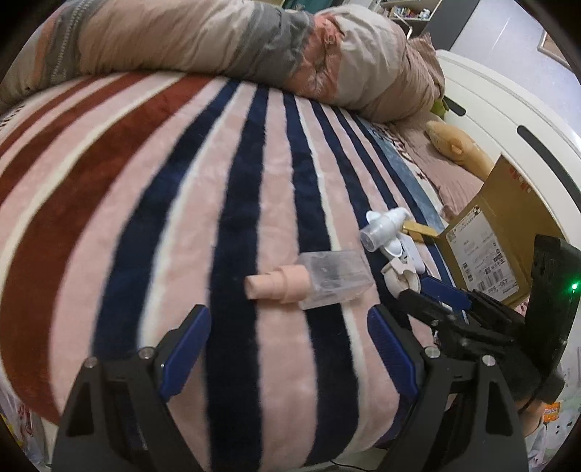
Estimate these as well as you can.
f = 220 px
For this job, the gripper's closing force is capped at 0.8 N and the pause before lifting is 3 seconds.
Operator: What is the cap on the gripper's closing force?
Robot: The closing force is capped at 0.8 N.
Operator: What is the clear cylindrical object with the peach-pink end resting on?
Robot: It is resting on the striped fabric.
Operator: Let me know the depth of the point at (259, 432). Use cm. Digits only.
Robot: 8.9
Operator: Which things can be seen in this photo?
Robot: In view are a striped cloth, a clear cylinder with a peach-pink end, some small whitish items, a brown box with a white label, patterned fabric and a black gripper.
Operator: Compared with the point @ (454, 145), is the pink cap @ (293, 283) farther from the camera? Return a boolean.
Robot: false
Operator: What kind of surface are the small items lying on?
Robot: They are lying on a soft fabric surface with stripes in dark blue, brown and pale pink.
